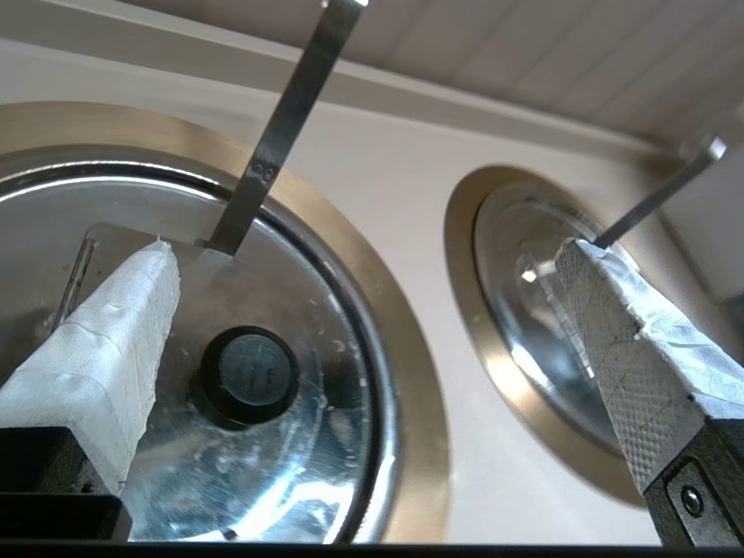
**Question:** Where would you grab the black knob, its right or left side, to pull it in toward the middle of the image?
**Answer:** right

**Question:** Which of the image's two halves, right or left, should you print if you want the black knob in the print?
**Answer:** left

